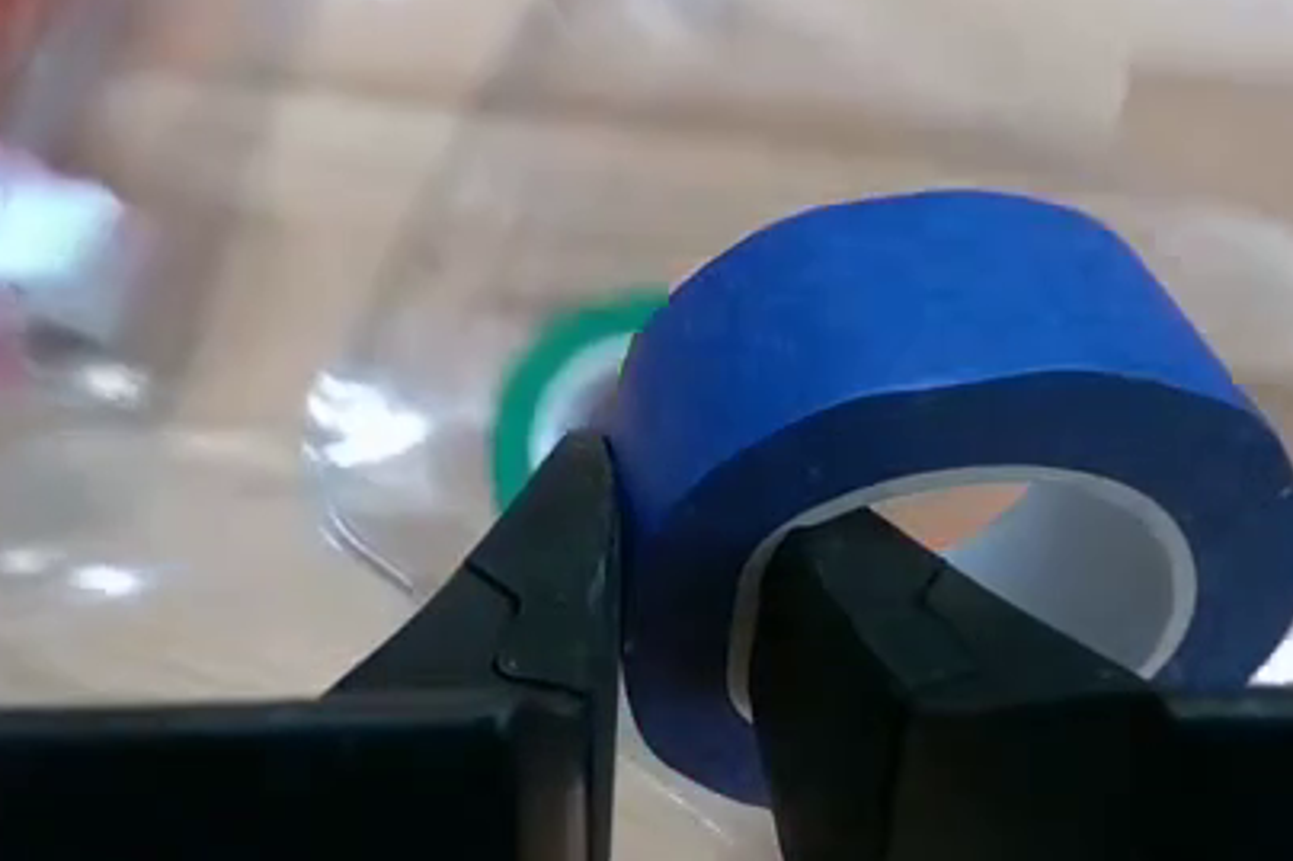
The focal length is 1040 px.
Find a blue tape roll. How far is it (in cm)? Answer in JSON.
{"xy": [932, 340], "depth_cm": 7.8}
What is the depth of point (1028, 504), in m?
0.101
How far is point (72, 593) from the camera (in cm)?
25.7
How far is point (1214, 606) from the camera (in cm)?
9.1
